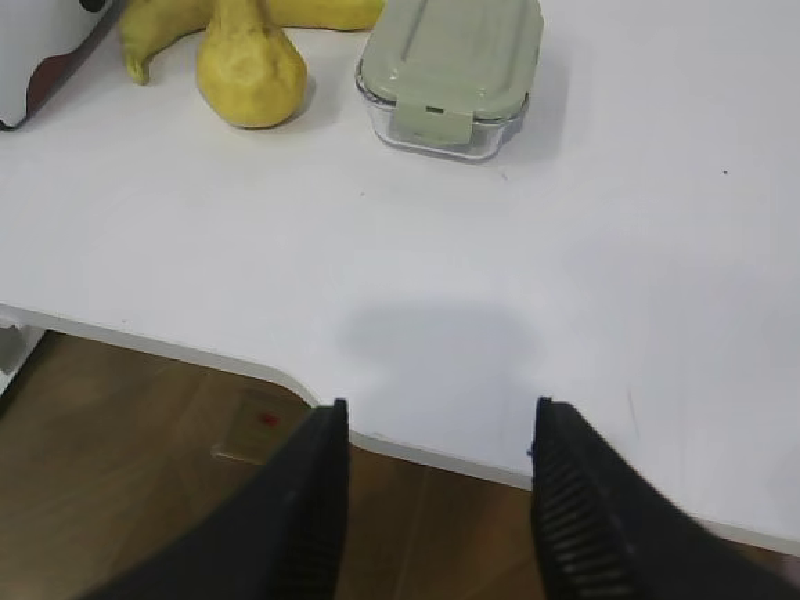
1. Tell me the up/down offset of the fruit at (251,68) relative to the end effector's line of sight in the wrist image.
34mm up
2. I need to line up with the fruit at (251,68). How far sideways?
105mm to the left
3. After a 700mm push forward along its pointing axis, is the end effector still shy of the fruit at (251,68)? Write 1 for yes and 0 for no.
0
